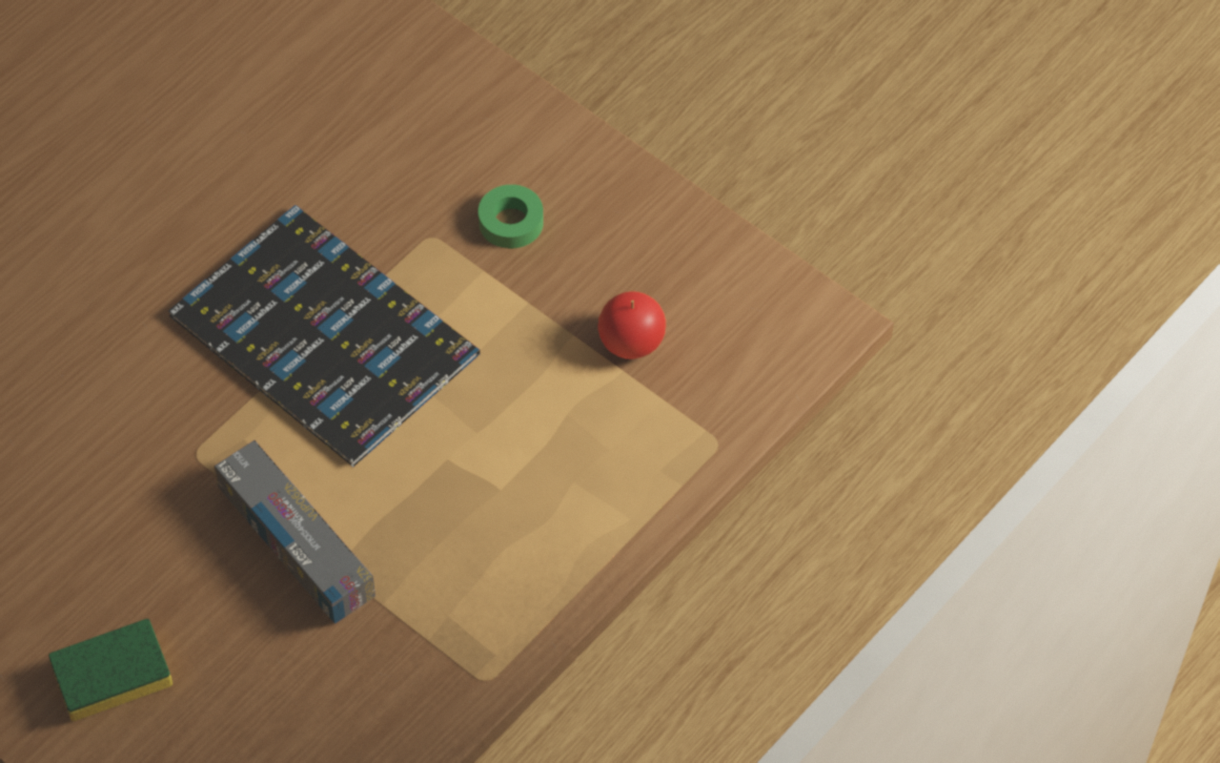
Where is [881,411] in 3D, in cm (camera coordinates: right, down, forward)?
(33.4, 3.7, 376.8)

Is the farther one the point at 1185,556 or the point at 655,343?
the point at 655,343

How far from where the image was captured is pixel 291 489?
2677 mm

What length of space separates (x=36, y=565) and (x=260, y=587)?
199 mm

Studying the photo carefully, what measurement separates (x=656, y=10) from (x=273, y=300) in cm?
140.6

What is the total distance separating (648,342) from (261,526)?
0.387m

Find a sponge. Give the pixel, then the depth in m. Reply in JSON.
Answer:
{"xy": [110, 670], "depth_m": 2.597}

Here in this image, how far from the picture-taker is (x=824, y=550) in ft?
12.012

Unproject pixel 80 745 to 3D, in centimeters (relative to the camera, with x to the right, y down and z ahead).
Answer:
(-44.8, 30.7, 258.5)

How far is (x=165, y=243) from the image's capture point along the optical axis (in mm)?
2865

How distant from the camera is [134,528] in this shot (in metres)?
2.699

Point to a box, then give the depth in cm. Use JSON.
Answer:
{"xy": [294, 531], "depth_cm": 265.4}

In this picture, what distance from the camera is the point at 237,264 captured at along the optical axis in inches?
111.85

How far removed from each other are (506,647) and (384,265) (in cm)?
41.8

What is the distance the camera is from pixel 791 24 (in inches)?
161.30

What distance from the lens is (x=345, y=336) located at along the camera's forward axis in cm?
279.9

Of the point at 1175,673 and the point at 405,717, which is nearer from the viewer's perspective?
the point at 405,717

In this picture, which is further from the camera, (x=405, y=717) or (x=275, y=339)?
(x=275, y=339)

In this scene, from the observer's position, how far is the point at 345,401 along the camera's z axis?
276.1cm
